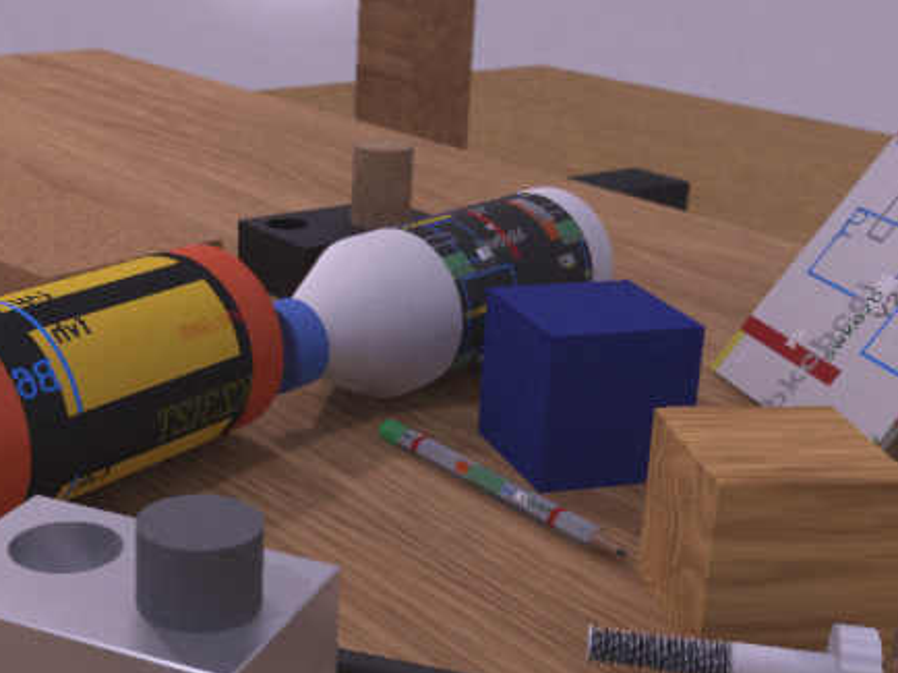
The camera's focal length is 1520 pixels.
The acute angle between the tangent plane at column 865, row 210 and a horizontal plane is 53 degrees.
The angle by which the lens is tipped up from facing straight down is 72 degrees.
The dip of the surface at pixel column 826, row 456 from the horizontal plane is 0 degrees.
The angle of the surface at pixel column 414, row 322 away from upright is 12 degrees.
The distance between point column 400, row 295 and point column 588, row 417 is 8.2 centimetres.
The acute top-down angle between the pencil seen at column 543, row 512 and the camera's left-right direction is 50 degrees.
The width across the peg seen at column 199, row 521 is 2.5 centimetres.
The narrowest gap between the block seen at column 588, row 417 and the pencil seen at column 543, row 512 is 1.0 centimetres.
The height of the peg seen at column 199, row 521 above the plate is 1.7 centimetres.
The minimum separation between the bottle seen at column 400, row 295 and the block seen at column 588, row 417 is 1.9 centimetres.
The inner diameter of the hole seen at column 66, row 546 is 2.4 centimetres.
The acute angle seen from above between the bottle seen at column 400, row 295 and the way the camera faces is 36 degrees.
